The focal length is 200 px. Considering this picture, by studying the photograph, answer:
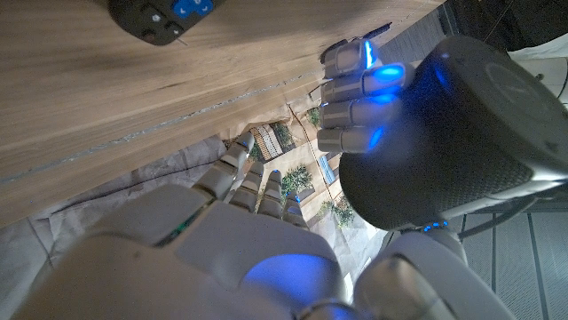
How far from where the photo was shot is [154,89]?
0.213m

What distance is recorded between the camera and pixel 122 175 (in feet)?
1.562

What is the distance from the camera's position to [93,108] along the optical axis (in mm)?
187

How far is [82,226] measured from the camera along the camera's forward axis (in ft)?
1.400

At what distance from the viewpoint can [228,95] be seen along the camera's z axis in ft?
1.167

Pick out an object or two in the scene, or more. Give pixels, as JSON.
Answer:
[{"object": "speaker", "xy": [444, 133]}]

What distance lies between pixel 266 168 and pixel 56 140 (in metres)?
0.529

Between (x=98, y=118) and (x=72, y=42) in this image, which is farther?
(x=98, y=118)

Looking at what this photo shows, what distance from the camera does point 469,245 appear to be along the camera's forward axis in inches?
63.85

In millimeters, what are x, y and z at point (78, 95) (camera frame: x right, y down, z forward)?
(-170, -54, 162)

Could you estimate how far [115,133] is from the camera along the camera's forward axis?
0.257 m

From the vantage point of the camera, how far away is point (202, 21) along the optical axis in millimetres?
160

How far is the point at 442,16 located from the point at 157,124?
81.75 inches

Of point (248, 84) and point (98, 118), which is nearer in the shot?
point (98, 118)

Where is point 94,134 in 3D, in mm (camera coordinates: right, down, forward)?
(-224, -35, 231)

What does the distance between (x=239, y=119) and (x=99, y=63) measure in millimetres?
473

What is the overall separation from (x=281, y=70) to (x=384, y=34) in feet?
1.391
